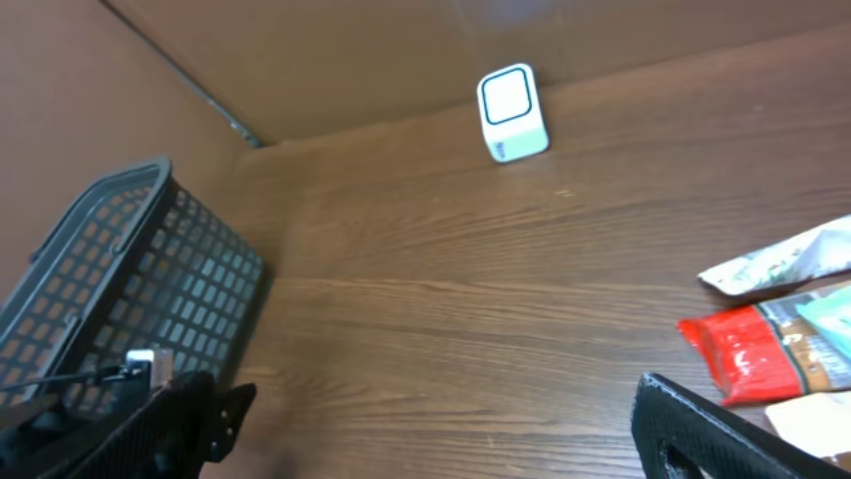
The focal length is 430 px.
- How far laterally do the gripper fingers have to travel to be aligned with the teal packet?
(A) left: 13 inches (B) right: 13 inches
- B
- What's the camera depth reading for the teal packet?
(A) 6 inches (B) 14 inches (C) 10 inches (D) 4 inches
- B
